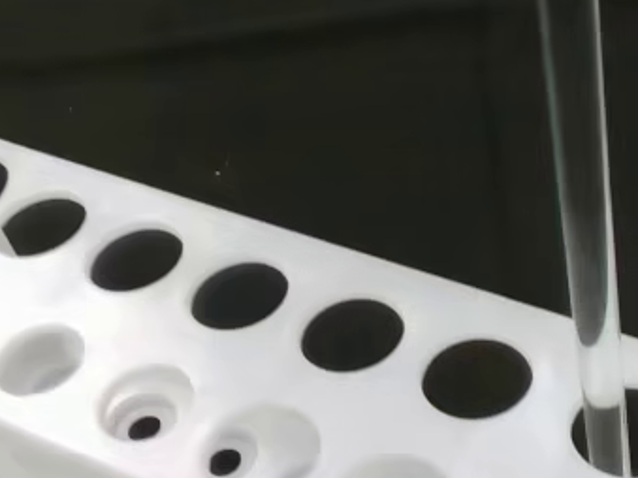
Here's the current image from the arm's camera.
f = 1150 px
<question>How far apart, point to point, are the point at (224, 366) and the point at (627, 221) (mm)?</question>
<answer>~180 mm</answer>
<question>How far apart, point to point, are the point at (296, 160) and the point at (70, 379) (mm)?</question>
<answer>~189 mm</answer>
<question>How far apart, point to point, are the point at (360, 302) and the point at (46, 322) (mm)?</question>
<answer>~68 mm</answer>
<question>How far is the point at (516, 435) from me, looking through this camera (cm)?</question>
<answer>Close to 20.8 cm.</answer>
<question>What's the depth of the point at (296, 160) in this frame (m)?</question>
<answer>Its depth is about 0.414 m.</answer>
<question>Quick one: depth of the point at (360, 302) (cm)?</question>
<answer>Depth: 24.2 cm.</answer>
